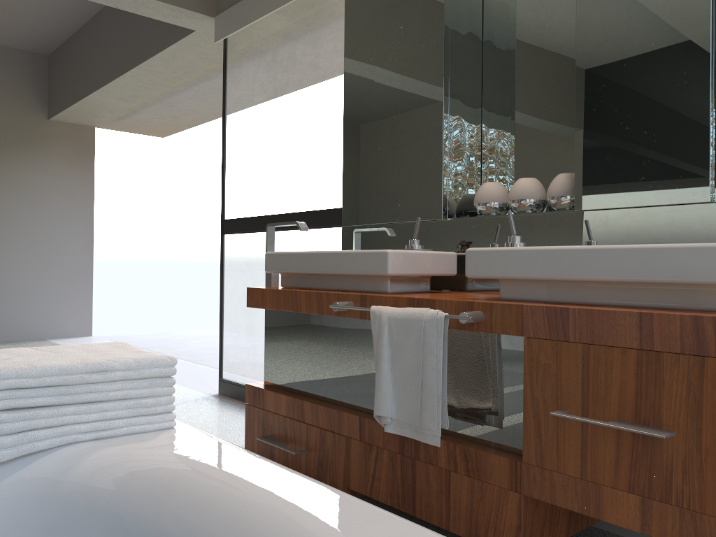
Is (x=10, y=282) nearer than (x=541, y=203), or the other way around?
(x=541, y=203)

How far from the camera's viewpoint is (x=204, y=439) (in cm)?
104

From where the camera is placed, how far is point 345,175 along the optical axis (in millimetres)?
2833

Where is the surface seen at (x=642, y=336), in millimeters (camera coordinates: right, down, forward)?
(618, 161, 1345)

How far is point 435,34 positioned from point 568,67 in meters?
0.52

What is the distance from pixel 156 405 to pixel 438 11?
1910mm

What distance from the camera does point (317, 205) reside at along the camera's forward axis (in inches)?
216

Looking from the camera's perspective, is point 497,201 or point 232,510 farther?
point 497,201

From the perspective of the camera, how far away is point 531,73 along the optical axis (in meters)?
2.35

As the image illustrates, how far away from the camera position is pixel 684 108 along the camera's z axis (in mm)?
1712

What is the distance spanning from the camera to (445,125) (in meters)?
2.38

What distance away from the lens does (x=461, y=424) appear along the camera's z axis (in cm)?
178

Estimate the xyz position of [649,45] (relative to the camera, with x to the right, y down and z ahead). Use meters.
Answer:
(0.84, -0.62, 1.79)

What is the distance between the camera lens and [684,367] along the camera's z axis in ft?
4.20

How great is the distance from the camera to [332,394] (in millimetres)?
2221

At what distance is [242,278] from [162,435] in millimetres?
5178

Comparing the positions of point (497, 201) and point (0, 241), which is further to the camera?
point (0, 241)

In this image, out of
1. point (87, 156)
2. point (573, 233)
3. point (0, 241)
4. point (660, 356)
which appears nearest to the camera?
point (660, 356)

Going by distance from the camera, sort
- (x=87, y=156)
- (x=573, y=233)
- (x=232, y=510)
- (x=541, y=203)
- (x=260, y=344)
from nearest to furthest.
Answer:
(x=232, y=510) → (x=573, y=233) → (x=541, y=203) → (x=87, y=156) → (x=260, y=344)

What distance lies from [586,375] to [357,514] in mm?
889

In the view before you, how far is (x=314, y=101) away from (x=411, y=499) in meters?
4.38

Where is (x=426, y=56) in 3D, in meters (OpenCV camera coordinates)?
(0.27, -0.81, 2.44)

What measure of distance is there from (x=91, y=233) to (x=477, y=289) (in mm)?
5720
